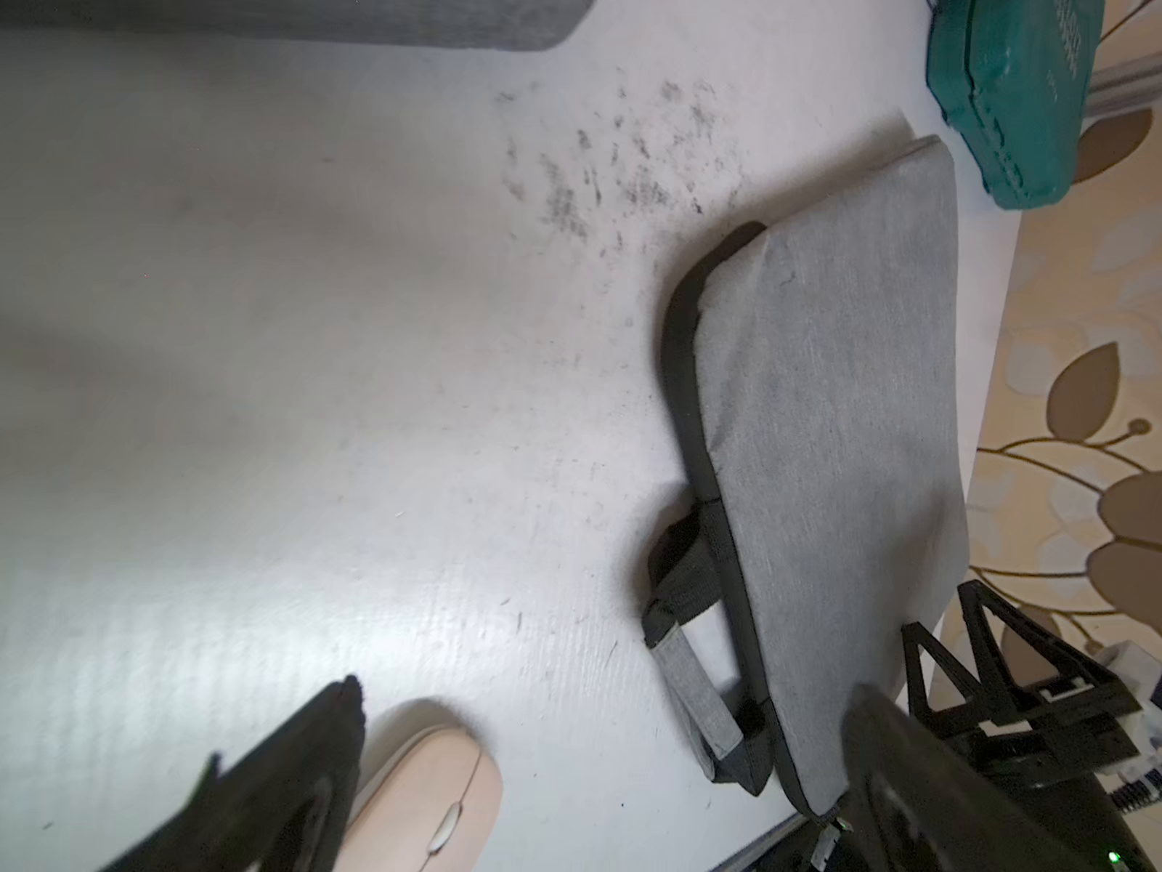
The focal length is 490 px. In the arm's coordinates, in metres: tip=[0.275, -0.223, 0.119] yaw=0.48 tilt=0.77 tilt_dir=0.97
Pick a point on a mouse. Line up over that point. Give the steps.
Mouse: pixel (428, 799)
Spot straight below the gripper: (412, 554)
Error right in the picture: about -0.005 m (as if seen from straight overhead; perspective puts the point's pixel right of the landing spot)
Error up in the picture: about -0.079 m
Picture right, in the arm's axes = (cos(yaw), sin(yaw)) = (cos(0.48), sin(0.48)) = (0.887, 0.462)
Picture up, in the arm's axes = (-sin(yaw), cos(yaw)) = (-0.462, 0.887)
Move = error right * picture right + error up * picture up = -0.005 * (0.887, 0.462) + (-0.079) * (-0.462, 0.887) = (0.032, -0.072) m
Goal = tip + move = (0.275, -0.223) + (0.032, -0.072) = (0.307, -0.295) m
Length of the move = sqrt(0.032^2 + (-0.072)^2) = 0.079 m
Already lined up (within 0.02 m)? 0.079 >= 0.02, so no
